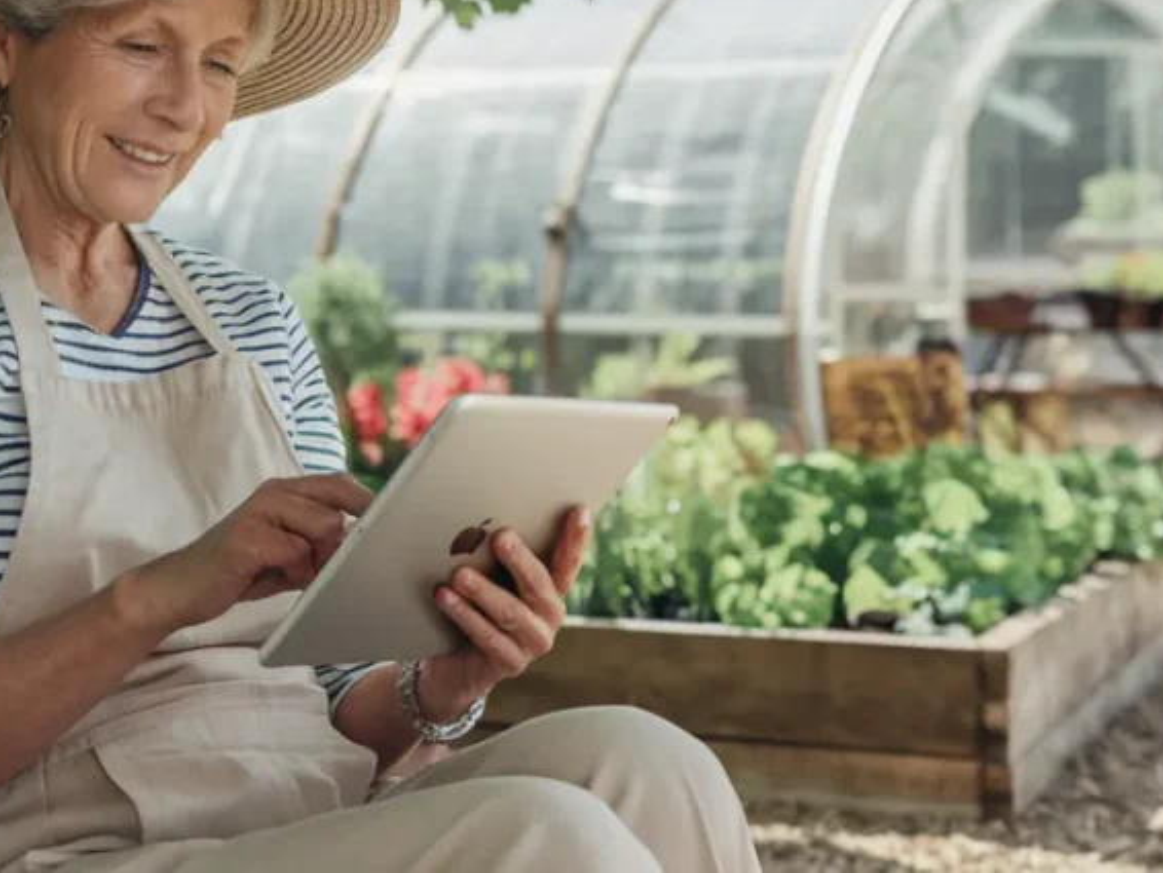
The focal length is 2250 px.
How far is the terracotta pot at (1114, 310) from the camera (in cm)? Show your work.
Endpoints: (1079, 300), (1160, 308)
Physical span ≈ 37.8 cm
Span in the image = √((1160 − 1079)² + (308 − 300)²) = 81 px
Distance from the camera = focal length × physical span ÷ span in the image = 2250 × 37.8 ÷ 81 = 1050.0 cm
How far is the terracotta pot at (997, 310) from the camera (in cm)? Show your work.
Endpoints: (965, 308), (1036, 308)
Physical span ≈ 32.6 cm
Span in the image = 1036 − 965 = 71 px
Distance from the camera = focal length × physical span ÷ span in the image = 2250 × 32.6 ÷ 71 = 1033.1 cm
